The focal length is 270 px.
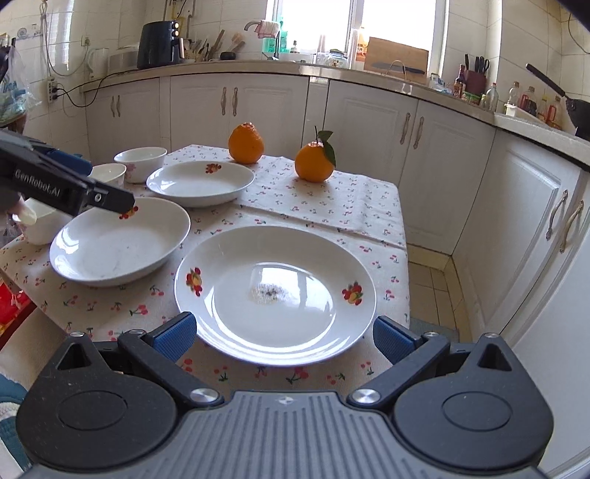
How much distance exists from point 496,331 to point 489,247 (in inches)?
13.68

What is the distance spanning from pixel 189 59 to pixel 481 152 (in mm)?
1673

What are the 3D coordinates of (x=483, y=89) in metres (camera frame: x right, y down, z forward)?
(1.075, -0.888, 0.997)

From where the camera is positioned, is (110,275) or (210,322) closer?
(210,322)

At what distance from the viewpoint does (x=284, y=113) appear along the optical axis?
1.12 metres

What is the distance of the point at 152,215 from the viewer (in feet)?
1.13

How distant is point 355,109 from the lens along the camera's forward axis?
1.03m

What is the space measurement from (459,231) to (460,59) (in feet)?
3.39

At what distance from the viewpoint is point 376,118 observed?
101.6 centimetres

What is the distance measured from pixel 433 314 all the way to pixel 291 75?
3.903 feet

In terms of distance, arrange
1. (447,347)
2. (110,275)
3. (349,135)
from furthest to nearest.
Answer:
1. (349,135)
2. (110,275)
3. (447,347)

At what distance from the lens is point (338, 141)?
112.5cm

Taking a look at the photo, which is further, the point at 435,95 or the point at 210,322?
the point at 435,95

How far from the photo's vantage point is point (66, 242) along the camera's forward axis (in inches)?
10.45

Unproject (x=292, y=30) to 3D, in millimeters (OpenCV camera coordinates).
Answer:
(44, -1416, 1321)

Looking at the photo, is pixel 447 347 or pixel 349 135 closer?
pixel 447 347

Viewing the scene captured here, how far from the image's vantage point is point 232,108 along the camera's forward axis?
1.17 metres

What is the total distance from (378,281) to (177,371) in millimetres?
278

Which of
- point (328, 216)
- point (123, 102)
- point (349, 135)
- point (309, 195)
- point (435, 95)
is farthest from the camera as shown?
point (123, 102)

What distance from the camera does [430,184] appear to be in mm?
1083

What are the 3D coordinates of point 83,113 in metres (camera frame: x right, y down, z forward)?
(-1.442, -0.996, 1.378)

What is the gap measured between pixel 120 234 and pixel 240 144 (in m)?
0.35

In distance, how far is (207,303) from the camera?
0.24 m
